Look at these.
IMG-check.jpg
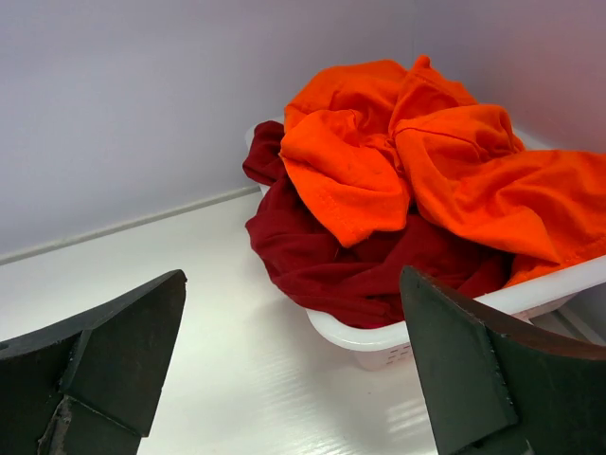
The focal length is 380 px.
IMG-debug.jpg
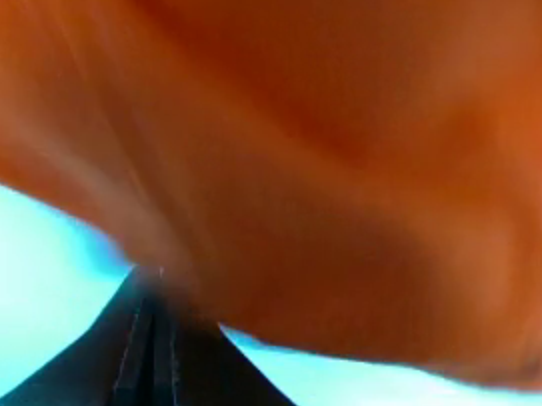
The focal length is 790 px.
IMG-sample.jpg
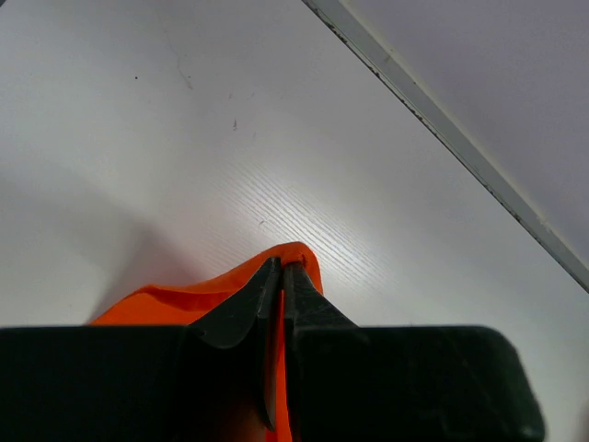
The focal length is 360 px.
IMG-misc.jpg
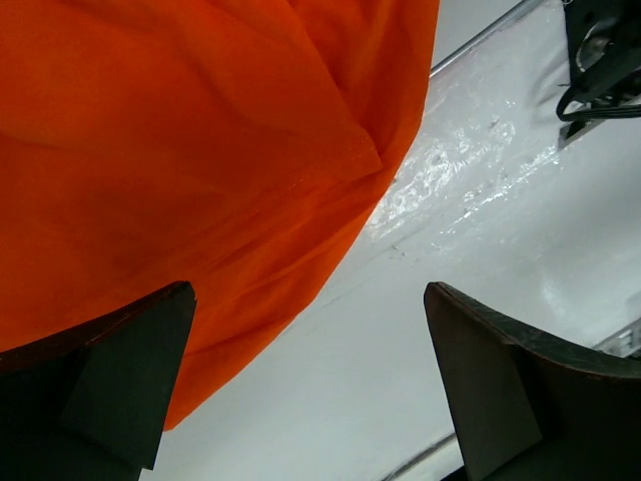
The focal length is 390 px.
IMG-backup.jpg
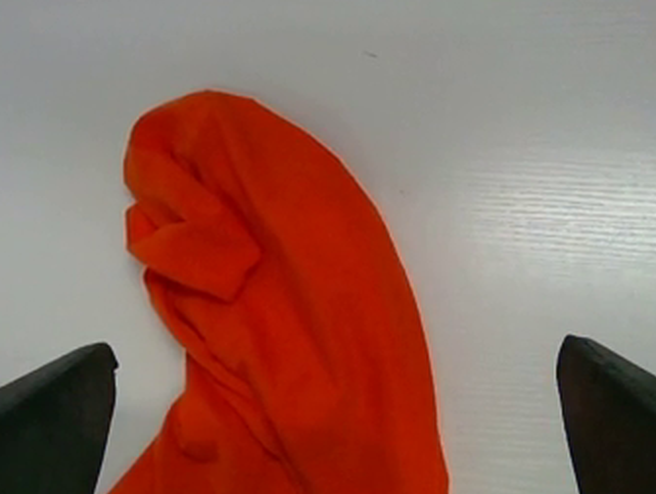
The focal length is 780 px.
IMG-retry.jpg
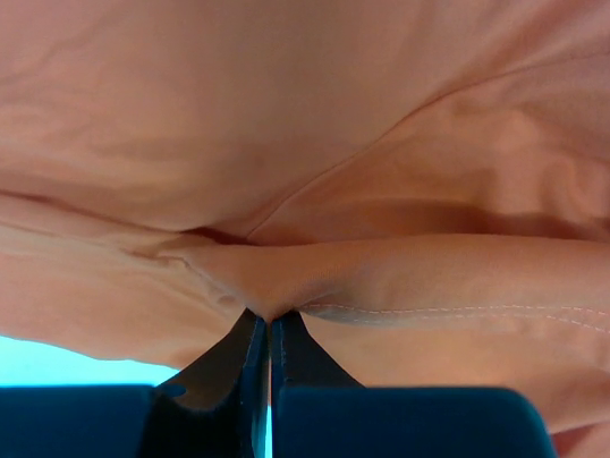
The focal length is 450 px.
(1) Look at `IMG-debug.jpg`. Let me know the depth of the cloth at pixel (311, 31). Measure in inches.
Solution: 4.4 inches.
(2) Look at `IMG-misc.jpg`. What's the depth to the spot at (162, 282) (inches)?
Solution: 8.4 inches.
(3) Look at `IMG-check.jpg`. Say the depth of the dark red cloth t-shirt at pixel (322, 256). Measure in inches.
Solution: 10.4 inches.
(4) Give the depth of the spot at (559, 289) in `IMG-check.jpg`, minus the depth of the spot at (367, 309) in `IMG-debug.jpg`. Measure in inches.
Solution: 3.7 inches.
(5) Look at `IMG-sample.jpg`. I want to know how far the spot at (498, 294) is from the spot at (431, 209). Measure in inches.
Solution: 6.5 inches.
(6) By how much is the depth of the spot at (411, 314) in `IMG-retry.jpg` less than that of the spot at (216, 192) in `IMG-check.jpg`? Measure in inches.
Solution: 15.9 inches.
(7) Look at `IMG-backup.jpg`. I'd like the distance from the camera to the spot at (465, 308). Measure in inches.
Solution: 20.3 inches.
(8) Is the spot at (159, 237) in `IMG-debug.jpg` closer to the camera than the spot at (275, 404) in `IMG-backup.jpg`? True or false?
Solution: True.
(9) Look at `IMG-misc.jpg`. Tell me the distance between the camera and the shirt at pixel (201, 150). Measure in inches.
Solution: 6.9 inches.
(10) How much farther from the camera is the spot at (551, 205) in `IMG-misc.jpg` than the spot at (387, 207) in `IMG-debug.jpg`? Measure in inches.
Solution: 7.4 inches.
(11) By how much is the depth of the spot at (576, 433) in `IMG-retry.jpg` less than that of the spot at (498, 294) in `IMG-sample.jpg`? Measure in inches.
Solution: 11.8 inches.
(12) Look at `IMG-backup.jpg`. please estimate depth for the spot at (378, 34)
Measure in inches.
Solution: 22.4 inches.
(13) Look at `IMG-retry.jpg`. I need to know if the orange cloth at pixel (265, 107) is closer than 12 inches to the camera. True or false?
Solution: True.
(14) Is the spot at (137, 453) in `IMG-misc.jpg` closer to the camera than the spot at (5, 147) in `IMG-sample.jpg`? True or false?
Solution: True.
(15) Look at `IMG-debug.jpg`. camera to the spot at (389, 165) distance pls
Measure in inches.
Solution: 4.7 inches.
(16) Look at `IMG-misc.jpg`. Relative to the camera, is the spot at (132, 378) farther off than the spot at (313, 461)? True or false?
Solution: False.
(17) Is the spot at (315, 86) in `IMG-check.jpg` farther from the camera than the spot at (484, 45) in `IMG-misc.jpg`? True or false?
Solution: True.
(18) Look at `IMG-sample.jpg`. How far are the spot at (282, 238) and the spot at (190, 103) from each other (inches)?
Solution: 5.9 inches.
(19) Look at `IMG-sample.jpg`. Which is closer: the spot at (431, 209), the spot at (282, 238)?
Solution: The spot at (282, 238).
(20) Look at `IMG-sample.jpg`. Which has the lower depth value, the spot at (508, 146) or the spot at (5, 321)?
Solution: The spot at (5, 321).
